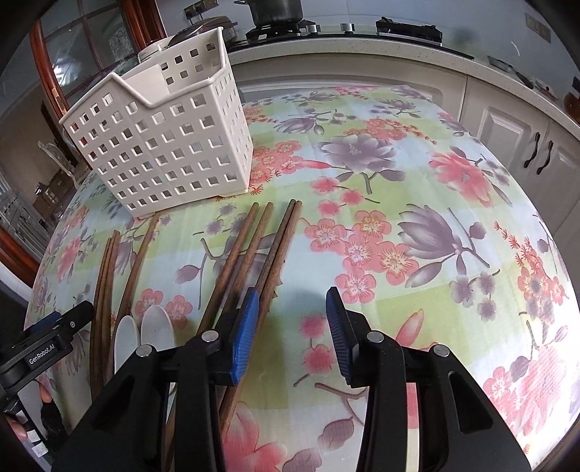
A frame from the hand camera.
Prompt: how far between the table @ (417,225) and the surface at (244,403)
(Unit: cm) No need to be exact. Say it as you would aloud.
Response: seventeen centimetres

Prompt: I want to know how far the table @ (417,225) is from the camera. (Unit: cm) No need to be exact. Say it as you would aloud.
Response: fifteen centimetres

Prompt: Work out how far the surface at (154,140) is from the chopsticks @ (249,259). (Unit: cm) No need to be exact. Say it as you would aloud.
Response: twelve centimetres

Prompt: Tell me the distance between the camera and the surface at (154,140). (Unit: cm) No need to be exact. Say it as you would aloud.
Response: fourteen centimetres

